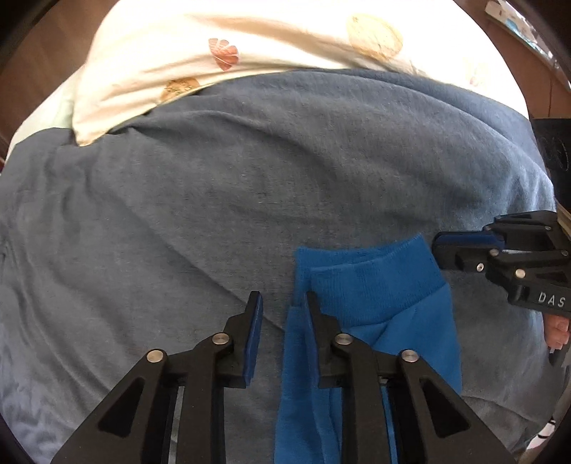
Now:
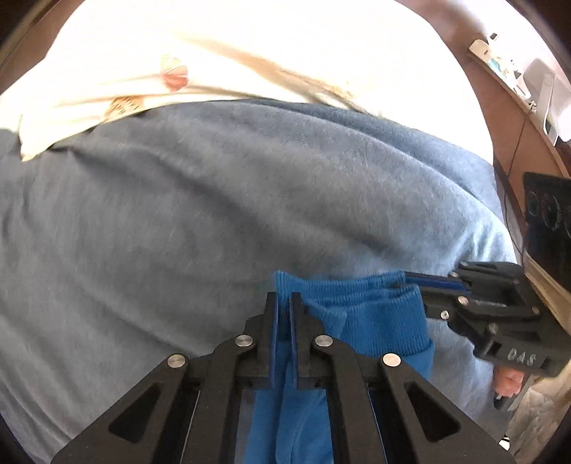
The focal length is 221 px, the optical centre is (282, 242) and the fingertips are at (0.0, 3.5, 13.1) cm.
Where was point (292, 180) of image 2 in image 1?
[348, 124]
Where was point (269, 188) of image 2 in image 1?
[330, 131]
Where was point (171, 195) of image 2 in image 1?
[241, 144]
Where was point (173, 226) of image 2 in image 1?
[244, 169]
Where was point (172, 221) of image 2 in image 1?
[243, 165]
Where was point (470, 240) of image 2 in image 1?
[517, 185]
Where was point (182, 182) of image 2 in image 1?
[250, 134]
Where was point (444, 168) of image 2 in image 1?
[482, 118]
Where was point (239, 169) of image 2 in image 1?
[301, 118]
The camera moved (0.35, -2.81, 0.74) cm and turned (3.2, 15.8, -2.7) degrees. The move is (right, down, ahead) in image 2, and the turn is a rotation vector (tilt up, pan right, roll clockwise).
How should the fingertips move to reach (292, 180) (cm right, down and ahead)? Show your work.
In image 1: (348, 124)
Lens distortion: too large to triangulate
Estimated depth ≈ 12.3 cm
Right of the camera ≈ 0.5 cm
Down from the camera ≈ -3.6 cm
From the fingertips = (right, down, depth) - fingertips = (0.5, -3.6, 12.3) - (0.0, 3.5, 13.1) = (0.5, -7.1, -0.8) cm
Between the fingers? no
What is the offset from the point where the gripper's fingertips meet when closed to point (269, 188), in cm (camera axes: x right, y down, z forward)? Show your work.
In image 1: (330, 131)
Lens distortion: too large to triangulate
Estimated depth ≈ 12.2 cm
Right of the camera = (x - centre x) × depth / focal length = (269 - 282) × 12.2 / 221 = -0.7 cm
Down from the camera = (y - centre y) × depth / focal length = (188 - 242) × 12.2 / 221 = -3.0 cm
From the fingertips = (right, down, depth) - fingertips = (-0.7, -3.0, 12.2) - (0.0, 3.5, 13.1) = (-0.7, -6.5, -0.9) cm
Between the fingers? no
